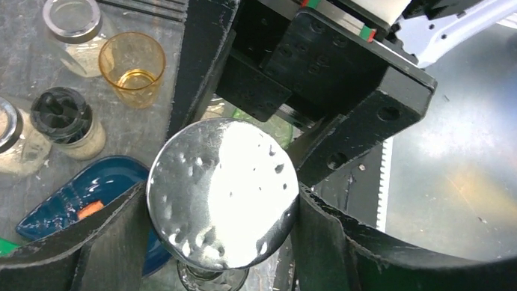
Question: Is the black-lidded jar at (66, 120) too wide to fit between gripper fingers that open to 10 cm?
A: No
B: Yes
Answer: A: No

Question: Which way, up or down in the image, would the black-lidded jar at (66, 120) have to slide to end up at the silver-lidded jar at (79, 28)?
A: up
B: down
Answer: A: up

